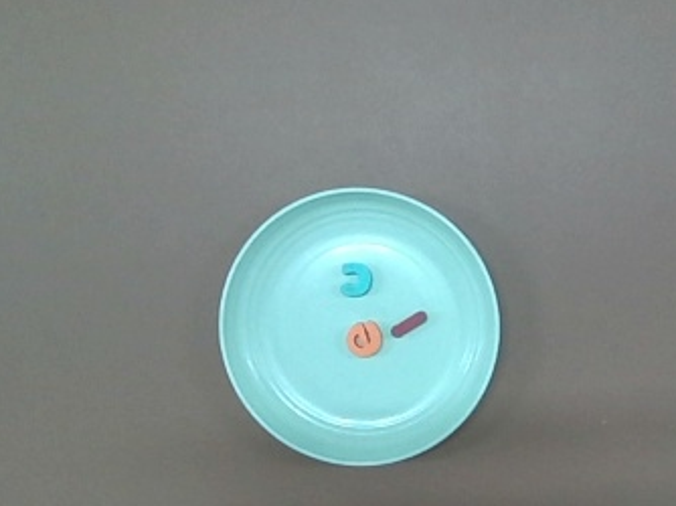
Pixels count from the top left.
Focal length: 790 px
| the green plate at (284, 403) → the surface at (494, 21) length | 31.2 centimeters. |
| point-to-point distance the surface at (543, 430)–the surface at (260, 365) | 21.3 centimeters. |
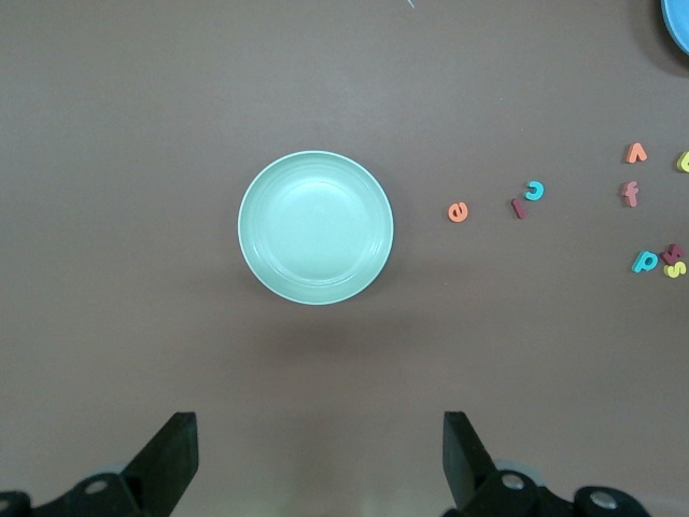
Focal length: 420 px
| the surface at (163, 117) → the green plate at (314, 226) length | 23.5 centimeters. |
| point-to-point distance the surface at (171, 277)–the surface at (534, 490) | 54.7 centimeters. |
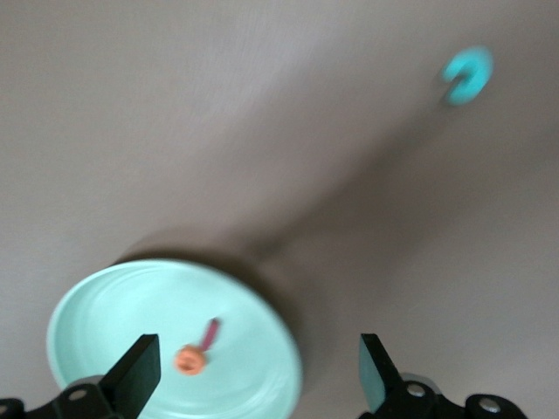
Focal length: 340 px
| the surface at (453, 29) → the green plate at (106, 305) length | 30.8 centimeters. |
| point-to-point distance the surface at (81, 382)–the surface at (502, 72) | 25.7 centimeters. |
